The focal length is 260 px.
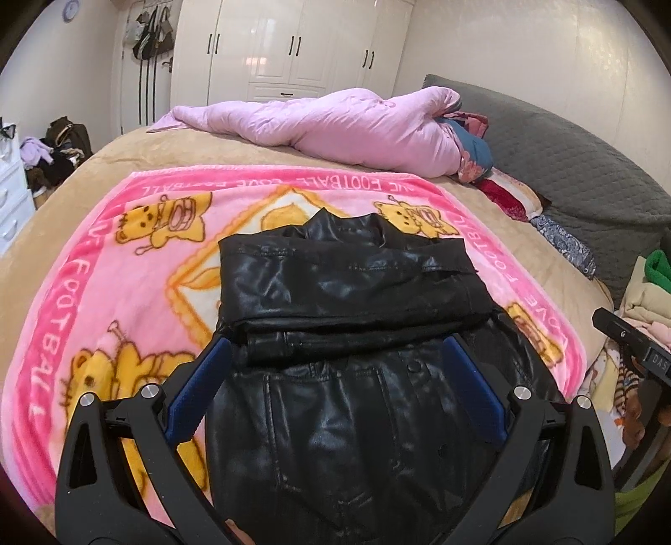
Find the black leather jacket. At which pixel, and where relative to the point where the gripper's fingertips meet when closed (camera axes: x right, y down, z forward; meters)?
(352,336), offset (0.021, 0.046, 0.167)

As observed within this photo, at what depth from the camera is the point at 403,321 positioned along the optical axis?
32.0 cm

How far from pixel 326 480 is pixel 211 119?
1.393 metres

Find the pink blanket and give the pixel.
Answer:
(105,268)

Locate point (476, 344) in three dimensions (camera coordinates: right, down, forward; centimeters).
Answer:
(20.8, 11.3, 32.8)

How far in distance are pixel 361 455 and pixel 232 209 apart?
489mm

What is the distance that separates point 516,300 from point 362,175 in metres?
0.531

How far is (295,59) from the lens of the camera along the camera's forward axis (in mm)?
1898

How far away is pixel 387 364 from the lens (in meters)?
0.287

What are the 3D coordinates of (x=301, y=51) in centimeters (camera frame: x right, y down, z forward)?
(-33.1, -211.1, 185.2)

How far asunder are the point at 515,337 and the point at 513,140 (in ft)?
4.544

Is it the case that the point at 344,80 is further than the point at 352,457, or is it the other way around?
the point at 344,80

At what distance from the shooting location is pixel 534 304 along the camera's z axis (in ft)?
1.446

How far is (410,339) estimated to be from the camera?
0.316m

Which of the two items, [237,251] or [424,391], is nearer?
[424,391]

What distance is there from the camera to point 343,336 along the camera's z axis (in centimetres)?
29.4

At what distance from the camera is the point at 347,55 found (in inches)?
78.51

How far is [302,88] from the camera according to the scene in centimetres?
213.7

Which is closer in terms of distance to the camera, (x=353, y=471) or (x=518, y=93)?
(x=353, y=471)
